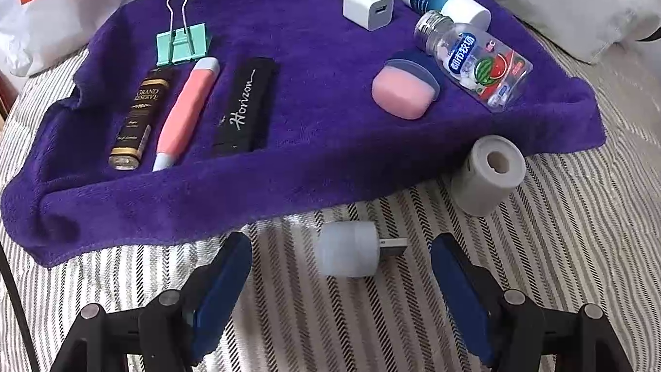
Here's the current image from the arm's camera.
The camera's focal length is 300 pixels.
**Turn this picture upside down. Is the white charger cube at (369,8) then on the right or left of the green binder clip at (188,43)?**
left

**If the green binder clip at (188,43) is struck on the side facing toward the white charger cube at (369,8), which way does it get knocked from the camera's view, left or right?**
left

**If the photo were read like a map with north at the top, which of the white charger cube at (369,8) or the pink eraser at (401,93) would be further north?**
the white charger cube

